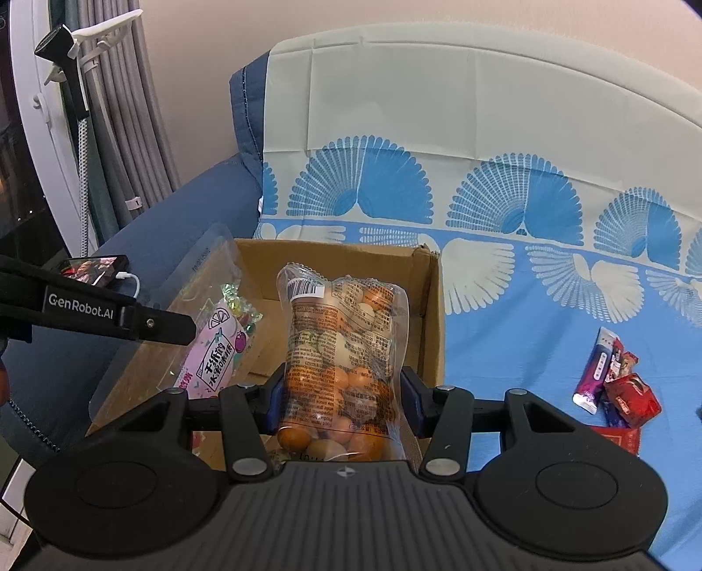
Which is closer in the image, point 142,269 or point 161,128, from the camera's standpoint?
point 142,269

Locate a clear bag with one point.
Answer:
(346, 351)

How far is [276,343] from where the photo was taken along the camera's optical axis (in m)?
0.42

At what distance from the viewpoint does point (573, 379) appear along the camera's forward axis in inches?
13.68

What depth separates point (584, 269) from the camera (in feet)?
1.58

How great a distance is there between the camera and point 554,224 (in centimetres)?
50.7

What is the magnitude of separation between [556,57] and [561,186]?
25.5 cm

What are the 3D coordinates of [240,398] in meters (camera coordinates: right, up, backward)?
(-0.031, -0.030, -0.088)

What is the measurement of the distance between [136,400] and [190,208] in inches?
14.05

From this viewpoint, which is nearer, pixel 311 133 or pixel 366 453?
pixel 366 453

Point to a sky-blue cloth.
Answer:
(526,333)

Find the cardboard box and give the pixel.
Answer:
(432, 316)

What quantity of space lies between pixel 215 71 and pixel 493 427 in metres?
1.00

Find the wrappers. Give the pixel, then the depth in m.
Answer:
[616,385], 0.309 m

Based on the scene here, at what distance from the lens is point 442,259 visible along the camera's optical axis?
21.18 inches

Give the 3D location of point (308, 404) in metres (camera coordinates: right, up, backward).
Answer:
(-0.014, -0.040, -0.114)

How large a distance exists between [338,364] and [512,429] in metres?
0.07

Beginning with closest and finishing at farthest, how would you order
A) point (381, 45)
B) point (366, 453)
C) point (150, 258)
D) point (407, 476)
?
point (407, 476) → point (366, 453) → point (150, 258) → point (381, 45)

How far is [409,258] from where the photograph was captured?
384 mm

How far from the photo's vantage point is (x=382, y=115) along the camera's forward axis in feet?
1.73

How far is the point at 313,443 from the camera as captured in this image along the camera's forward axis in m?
0.11
